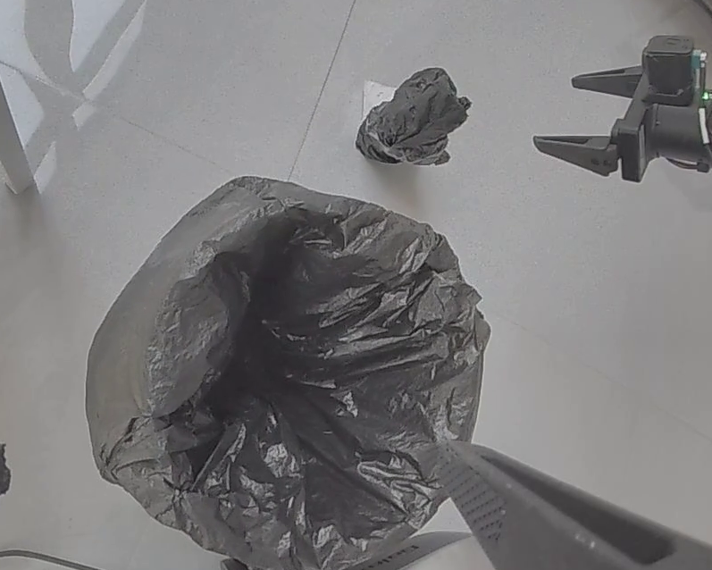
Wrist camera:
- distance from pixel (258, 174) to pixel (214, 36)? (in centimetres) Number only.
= 20.0
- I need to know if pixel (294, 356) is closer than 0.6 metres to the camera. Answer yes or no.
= yes
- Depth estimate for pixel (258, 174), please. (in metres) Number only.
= 0.532
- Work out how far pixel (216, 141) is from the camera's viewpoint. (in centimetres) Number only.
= 50.8
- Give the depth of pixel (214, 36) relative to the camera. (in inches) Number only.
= 20.7
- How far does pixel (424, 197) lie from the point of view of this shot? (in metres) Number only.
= 0.656
